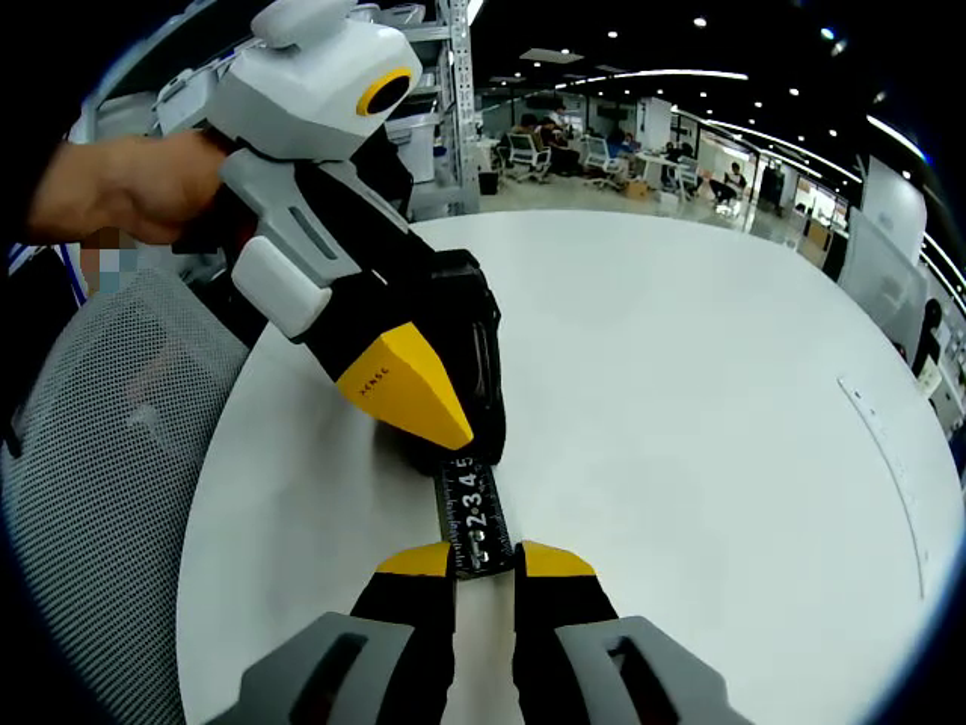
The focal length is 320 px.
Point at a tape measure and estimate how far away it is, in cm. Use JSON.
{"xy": [471, 514], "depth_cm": 11.8}
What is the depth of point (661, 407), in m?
0.179
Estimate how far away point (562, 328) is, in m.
0.235
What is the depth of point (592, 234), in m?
0.392
